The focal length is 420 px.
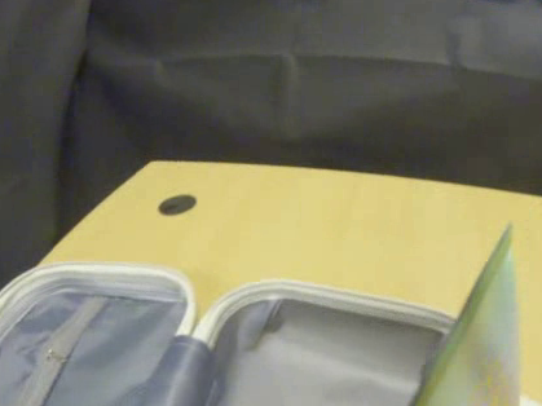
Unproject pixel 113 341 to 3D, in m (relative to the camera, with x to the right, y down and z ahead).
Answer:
(-0.162, 0.132, 0.359)

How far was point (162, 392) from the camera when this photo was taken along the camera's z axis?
0.895 feet

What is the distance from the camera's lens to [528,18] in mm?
669

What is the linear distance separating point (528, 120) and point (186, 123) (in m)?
0.831

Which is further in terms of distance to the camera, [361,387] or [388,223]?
[388,223]

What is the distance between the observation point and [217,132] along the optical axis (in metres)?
1.058

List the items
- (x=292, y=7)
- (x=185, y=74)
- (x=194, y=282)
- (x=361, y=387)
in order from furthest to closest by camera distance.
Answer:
(x=185, y=74) → (x=292, y=7) → (x=194, y=282) → (x=361, y=387)

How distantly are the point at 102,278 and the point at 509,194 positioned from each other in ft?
2.193

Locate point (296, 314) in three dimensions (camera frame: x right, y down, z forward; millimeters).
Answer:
(20, 112, 362)

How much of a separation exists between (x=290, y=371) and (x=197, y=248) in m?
0.283

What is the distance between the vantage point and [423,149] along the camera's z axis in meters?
0.883

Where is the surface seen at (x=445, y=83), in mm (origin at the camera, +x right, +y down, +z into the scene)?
(344, -305, 806)

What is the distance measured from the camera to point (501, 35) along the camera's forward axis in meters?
0.712

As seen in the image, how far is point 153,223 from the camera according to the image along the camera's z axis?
2.188 feet

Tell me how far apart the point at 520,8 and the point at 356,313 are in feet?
2.569

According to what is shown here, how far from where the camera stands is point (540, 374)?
1.003 feet

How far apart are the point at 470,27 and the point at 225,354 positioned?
0.813 metres

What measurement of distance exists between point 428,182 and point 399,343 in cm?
47.4

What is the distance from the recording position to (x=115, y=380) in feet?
1.044

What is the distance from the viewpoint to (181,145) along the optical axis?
1.116 metres

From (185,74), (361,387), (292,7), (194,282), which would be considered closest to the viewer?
(361,387)

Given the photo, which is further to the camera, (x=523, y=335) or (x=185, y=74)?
(x=185, y=74)
